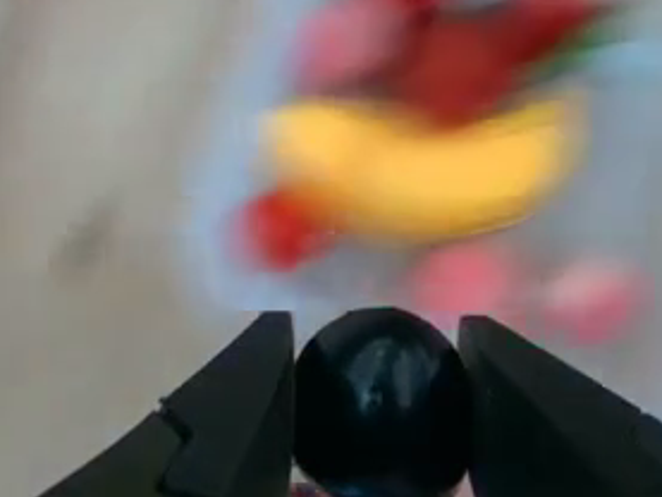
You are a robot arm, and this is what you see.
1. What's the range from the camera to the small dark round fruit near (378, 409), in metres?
0.089m
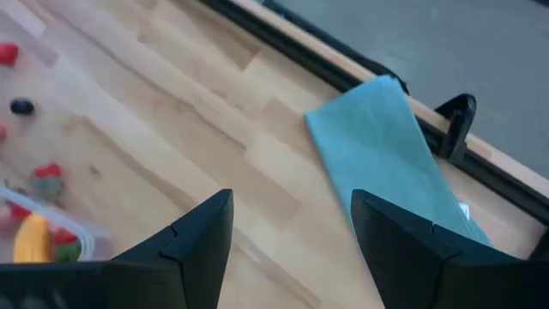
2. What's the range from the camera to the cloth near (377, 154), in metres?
0.332m
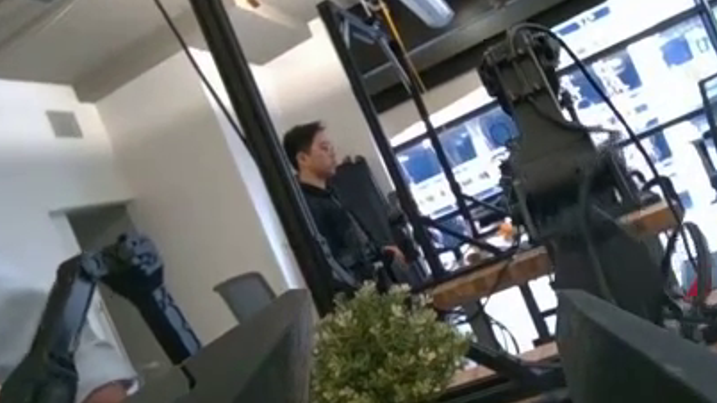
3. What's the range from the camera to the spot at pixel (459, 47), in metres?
4.415m
